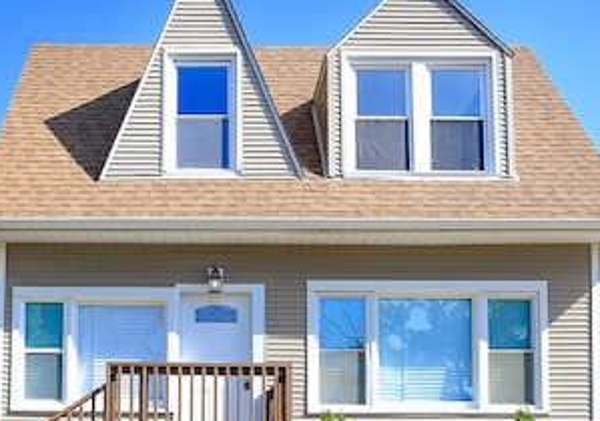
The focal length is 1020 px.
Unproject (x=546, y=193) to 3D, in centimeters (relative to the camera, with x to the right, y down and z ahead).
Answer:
(300, -21, 1249)

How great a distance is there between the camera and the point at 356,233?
1180cm

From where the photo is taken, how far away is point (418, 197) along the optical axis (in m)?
12.3

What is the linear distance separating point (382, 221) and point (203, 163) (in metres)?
2.54

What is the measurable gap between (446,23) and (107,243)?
5101mm

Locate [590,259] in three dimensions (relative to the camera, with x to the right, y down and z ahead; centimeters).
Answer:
(349, 59, 1230)

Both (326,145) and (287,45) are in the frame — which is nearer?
(326,145)

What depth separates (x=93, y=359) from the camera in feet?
39.1

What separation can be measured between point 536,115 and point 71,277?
6.67 metres

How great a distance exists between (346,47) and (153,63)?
2433 mm

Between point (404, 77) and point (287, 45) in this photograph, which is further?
point (287, 45)

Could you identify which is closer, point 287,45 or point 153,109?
point 153,109

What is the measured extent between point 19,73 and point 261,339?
5.81 m

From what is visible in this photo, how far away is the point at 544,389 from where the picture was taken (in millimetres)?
12020

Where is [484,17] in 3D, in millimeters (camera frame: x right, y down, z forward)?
(2362, -2476, 13252)

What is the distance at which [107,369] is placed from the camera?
10.4m

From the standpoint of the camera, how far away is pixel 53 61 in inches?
595

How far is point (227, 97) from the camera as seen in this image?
510 inches

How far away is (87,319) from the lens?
39.4ft

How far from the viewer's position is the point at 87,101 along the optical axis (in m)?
14.2

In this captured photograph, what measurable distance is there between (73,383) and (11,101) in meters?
4.44
